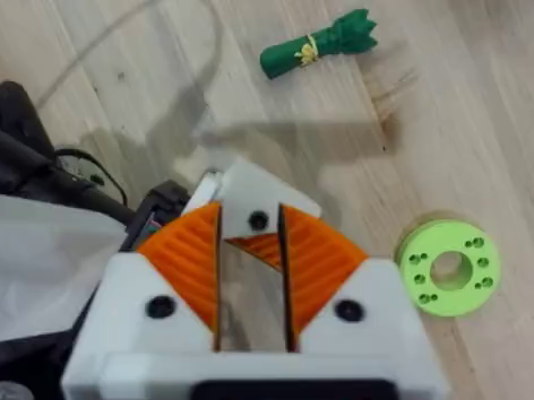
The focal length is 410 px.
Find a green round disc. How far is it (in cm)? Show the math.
Location: (449, 295)
Edge pixels: (434, 220), (467, 312)
Span in the image = √((467 - 434)² + (312 - 220)²) = 98 px
Physical span ≈ 9.1 cm
Depth = focal length × physical span / span in the image = 410 × 9.1 / 98 = 38.1 cm
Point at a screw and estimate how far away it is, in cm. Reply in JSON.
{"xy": [162, 305], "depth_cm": 12.1}
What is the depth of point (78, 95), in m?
0.382
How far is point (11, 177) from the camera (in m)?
0.197
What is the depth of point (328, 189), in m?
0.384
